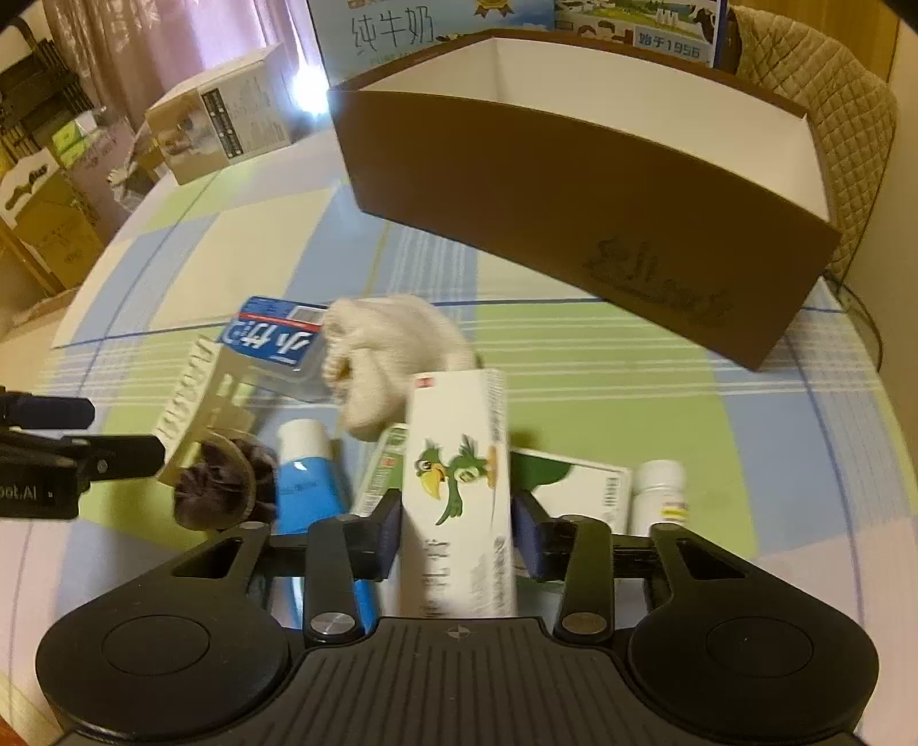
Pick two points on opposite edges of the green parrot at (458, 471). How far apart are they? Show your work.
Physical size ≈ 2.6 cm
Edge pixels: (423, 486), (496, 457)
Size in the image = √((496 - 423)² + (486 - 457)²) = 79 px
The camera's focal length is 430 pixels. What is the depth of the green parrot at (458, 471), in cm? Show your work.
Depth = focal length · physical size / size in the image = 430 · 2.6 / 79 = 14.2 cm
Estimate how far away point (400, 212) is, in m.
0.319
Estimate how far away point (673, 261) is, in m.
0.208
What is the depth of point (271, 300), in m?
0.262
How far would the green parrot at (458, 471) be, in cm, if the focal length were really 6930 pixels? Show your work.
Depth = focal length · physical size / size in the image = 6930 · 2.6 / 79 = 228.1 cm
